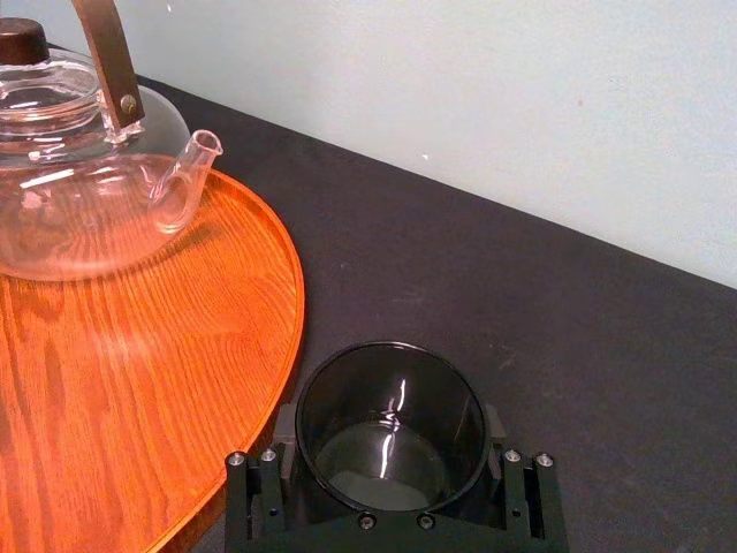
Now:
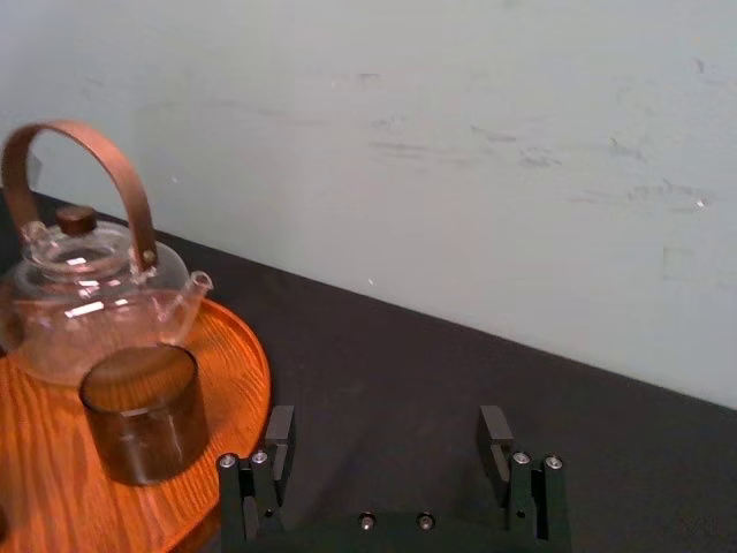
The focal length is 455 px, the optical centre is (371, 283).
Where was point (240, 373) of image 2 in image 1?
[263, 273]
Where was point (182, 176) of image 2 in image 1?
[181, 4]
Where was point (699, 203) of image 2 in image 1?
out of view
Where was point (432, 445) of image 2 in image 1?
[519, 384]
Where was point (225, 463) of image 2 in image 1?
on the gripper
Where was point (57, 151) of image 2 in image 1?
out of view
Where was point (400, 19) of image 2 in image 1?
out of view
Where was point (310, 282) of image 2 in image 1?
[347, 156]
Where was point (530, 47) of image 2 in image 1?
out of view
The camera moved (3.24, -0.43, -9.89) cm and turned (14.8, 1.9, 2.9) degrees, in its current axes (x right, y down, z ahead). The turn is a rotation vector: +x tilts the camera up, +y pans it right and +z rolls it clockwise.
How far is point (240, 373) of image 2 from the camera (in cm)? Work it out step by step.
In image 1: (263, 273)
Lens distortion: small
Without the rotation = (263, 273) rotated by (-14.8, -1.9, -2.9) degrees = (246, 399)
Parallax in y = 399 - 373 = 26 px
Pixels from centre = 399 - 283 = 116 px
Depth = (focal length × move down - pixels from centre × move ahead) / parallax = (455 × (-0.43) - 116 × (-9.89)) / 26 = (-195.65 - (-1147.24)) / 26 = 951.59 / 26 = 36.6 cm
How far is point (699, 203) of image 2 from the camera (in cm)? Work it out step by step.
In image 1: out of view, so can't triangulate
Depth ≈ 33.8 cm
